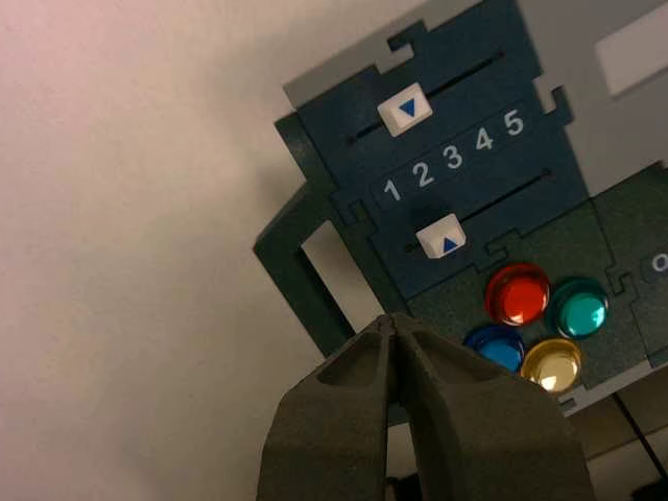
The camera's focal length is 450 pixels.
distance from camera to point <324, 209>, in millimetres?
197 millimetres.
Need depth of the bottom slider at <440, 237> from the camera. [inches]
7.5 inches.
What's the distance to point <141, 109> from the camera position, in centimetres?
26.5 centimetres.
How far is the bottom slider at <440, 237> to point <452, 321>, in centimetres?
5.0 centimetres.
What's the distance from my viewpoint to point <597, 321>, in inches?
8.3 inches.
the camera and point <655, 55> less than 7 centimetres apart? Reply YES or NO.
NO.
